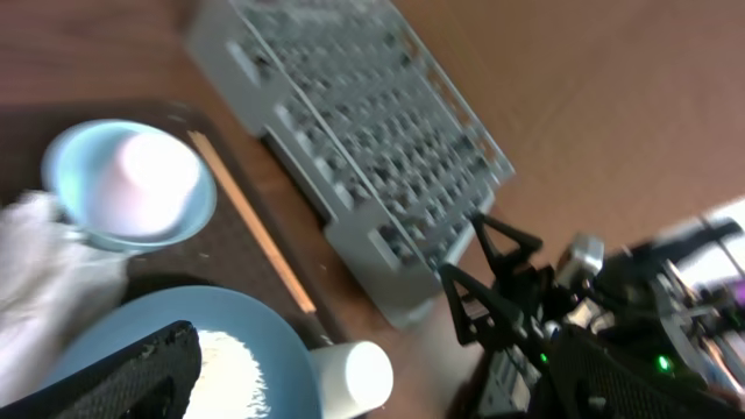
how far left or right do the fingers have to go to be in line with the small light blue bowl at (78, 155)
Reply in plain English. Answer: The left/right gap between the gripper fingers and the small light blue bowl at (78, 155) measures 235 mm left.
my fingertips and the white napkin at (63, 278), less than 390 mm apart? (Y/N) Answer: Y
